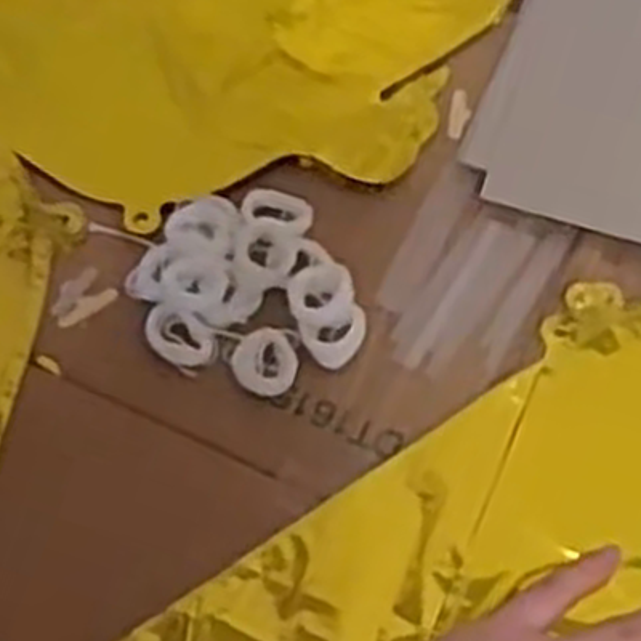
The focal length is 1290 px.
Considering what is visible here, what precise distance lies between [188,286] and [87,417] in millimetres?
71

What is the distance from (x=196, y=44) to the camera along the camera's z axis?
0.60 meters

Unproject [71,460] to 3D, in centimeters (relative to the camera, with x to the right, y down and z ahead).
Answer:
(-9.6, 5.4, 48.9)

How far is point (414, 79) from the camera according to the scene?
60.5 centimetres

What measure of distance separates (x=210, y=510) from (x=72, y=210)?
15.0 centimetres

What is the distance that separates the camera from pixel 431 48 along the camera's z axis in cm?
62.1

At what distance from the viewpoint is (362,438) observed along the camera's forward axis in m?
0.51

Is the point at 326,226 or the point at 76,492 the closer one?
the point at 76,492

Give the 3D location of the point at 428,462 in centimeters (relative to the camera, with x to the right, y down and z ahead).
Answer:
(4.2, 5.5, 50.3)

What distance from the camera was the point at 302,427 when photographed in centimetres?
50.8

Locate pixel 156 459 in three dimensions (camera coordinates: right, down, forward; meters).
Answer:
(-0.063, 0.053, 0.493)

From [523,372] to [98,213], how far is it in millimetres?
189

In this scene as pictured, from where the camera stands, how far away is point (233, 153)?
57.2 centimetres

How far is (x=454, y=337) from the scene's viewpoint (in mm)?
532

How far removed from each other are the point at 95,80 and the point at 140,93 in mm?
21

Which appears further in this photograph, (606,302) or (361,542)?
(606,302)

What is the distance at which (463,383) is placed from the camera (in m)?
0.52

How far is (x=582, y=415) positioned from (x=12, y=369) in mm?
228

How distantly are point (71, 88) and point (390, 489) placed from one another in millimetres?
230

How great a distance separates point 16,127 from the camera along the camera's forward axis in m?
0.57

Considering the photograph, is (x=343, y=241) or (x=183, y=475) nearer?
(x=183, y=475)
